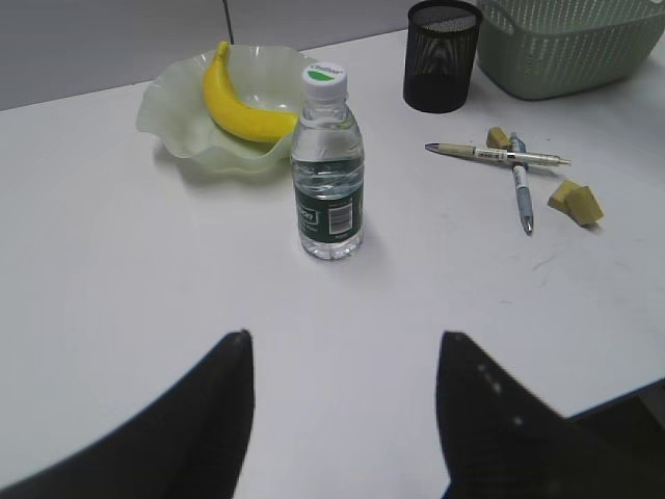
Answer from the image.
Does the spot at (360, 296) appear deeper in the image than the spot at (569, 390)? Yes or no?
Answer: Yes
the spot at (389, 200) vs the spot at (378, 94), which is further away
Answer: spot at (378, 94)
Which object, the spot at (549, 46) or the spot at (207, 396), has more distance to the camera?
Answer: spot at (549, 46)
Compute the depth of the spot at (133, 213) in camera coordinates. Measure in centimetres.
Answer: 50.2
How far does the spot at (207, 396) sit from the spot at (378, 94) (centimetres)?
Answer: 58.8
